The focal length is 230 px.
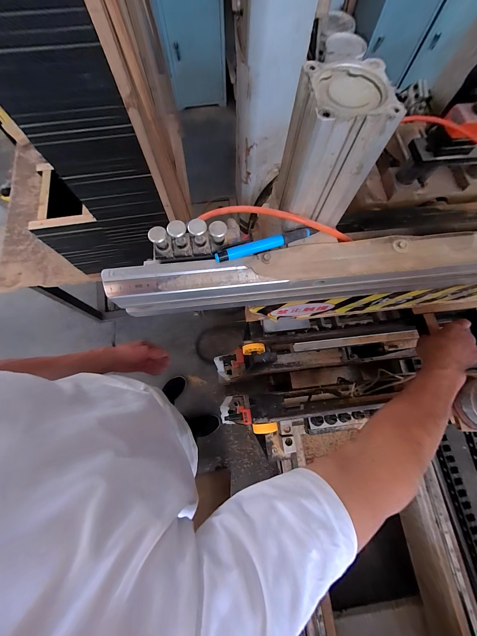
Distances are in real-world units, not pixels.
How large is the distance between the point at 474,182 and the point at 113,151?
804mm

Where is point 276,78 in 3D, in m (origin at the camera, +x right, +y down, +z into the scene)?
(0.091, -0.575, 0.563)

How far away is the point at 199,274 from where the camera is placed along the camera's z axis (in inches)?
10.27

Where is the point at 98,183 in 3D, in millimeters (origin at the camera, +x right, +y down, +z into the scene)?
(-319, -307, 535)

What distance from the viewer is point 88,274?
2.921 feet

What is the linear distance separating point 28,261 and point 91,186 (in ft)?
2.073

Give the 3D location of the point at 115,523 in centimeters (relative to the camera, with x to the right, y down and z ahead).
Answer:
(-8.1, 13.4, 15.3)

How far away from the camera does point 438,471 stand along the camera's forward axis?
1.247 m

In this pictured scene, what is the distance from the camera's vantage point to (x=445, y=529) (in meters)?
0.999

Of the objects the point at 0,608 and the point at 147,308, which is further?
the point at 147,308

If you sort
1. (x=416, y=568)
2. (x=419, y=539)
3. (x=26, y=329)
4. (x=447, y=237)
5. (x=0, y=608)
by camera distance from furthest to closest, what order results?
(x=26, y=329) → (x=416, y=568) → (x=419, y=539) → (x=447, y=237) → (x=0, y=608)

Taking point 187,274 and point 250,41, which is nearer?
point 187,274

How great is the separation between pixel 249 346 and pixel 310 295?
20.7 cm

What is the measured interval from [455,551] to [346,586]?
0.484 metres

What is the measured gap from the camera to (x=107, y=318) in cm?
144.9

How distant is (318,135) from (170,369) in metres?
1.475

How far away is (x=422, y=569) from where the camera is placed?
117.6cm

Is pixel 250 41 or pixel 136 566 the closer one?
pixel 136 566

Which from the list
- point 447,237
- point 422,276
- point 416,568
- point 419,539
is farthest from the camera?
point 416,568

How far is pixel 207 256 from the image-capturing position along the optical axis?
266 mm

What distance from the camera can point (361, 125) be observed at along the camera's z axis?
168mm

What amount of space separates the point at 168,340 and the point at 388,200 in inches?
52.88

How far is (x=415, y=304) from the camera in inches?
16.74
